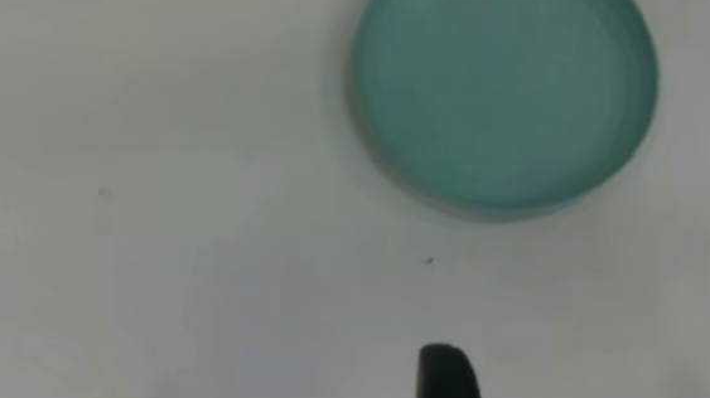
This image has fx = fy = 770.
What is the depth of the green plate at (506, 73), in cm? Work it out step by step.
Physical size: about 20.3 cm
Edge pixels: (353, 70), (657, 70)
Apparent size = 657 - 353 = 304 px
Distance from the camera = focal length * physical size / apparent size = 770 * 20.3 / 304 = 51.4 cm
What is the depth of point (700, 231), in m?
0.503
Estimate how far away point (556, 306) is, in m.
0.489
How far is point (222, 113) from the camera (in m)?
0.508
